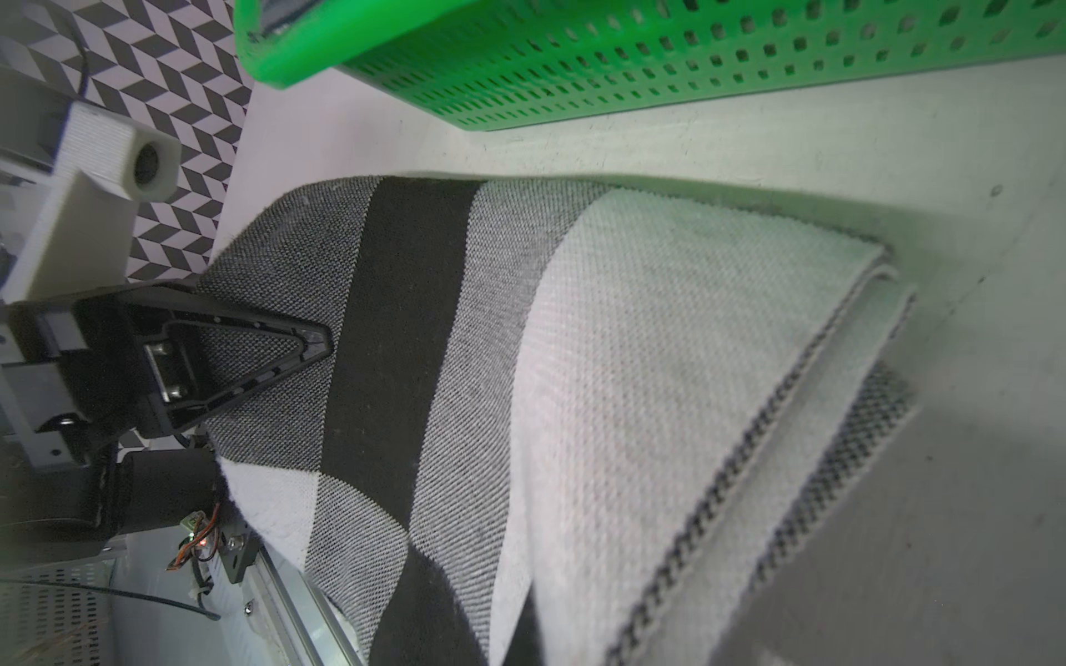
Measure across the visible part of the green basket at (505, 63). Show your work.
Actual span ≈ 23.5 cm
Opposite edges: (244, 64), (964, 64)
Span in pixels = 964 - 244 = 720 px
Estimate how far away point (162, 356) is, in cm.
18.8
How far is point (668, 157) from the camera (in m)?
0.153
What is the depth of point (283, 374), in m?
0.208
